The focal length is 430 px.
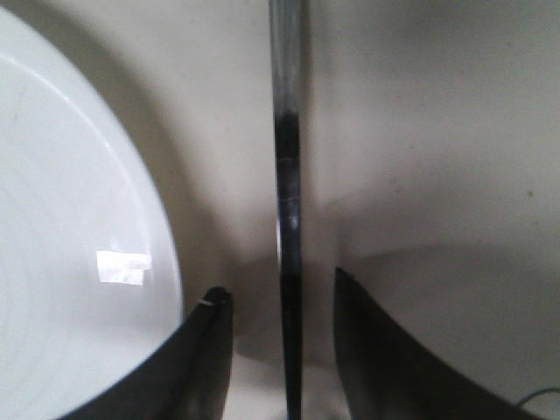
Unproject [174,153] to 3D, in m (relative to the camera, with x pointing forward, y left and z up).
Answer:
(0.130, 0.031, 0.014)

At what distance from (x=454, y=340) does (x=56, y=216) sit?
4.88 inches

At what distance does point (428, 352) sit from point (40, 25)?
5.33 inches

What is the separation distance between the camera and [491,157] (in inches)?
4.76

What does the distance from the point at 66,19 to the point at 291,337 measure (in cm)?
11.6

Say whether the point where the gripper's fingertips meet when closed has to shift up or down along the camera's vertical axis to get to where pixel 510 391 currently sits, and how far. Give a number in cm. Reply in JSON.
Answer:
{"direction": "down", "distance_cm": 2.4}

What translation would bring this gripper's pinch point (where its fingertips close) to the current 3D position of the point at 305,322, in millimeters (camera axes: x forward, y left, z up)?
(14, -6, -5)

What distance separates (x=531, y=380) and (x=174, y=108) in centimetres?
13.1

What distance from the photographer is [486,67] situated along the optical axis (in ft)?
0.389

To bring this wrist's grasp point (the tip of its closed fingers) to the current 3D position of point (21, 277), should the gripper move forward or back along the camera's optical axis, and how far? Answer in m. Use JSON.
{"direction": "forward", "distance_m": 0.019}

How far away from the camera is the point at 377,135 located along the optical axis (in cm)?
12.3

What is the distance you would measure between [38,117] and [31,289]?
0.174ft

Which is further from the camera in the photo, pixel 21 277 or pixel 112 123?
pixel 21 277

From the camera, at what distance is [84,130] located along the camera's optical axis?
0.122 meters

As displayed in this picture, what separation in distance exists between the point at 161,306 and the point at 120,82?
67mm

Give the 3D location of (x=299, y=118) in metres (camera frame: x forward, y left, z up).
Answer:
(0.125, -0.006, 0.024)

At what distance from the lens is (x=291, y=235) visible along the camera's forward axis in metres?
0.128

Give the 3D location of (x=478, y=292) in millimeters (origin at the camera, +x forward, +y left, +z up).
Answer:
(125, -58, -27)

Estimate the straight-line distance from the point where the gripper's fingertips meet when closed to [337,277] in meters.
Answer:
0.018

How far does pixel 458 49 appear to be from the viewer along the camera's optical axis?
11.9 cm

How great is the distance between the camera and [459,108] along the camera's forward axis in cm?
12.0

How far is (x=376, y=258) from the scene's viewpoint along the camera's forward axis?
127 millimetres

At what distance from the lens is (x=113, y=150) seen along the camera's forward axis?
0.119 meters
